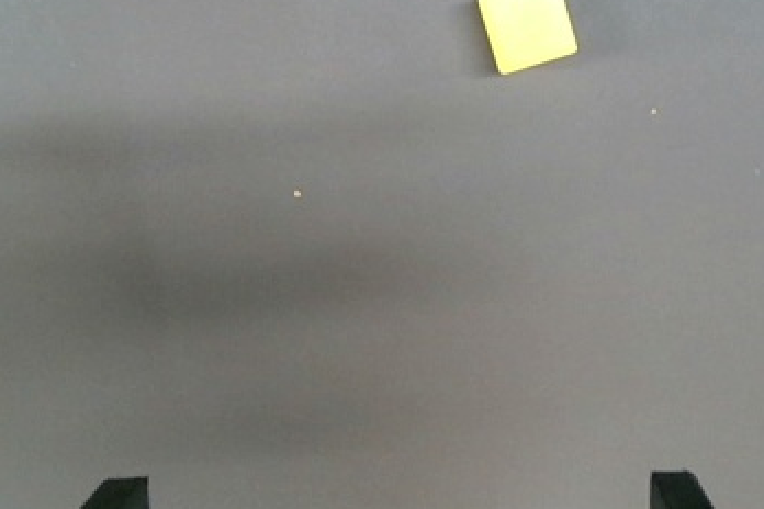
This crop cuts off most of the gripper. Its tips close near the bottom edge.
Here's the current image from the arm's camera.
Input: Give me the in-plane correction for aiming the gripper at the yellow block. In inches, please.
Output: right 2.1 in and up 4.7 in
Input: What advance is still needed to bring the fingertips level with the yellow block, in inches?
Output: 13.9 in
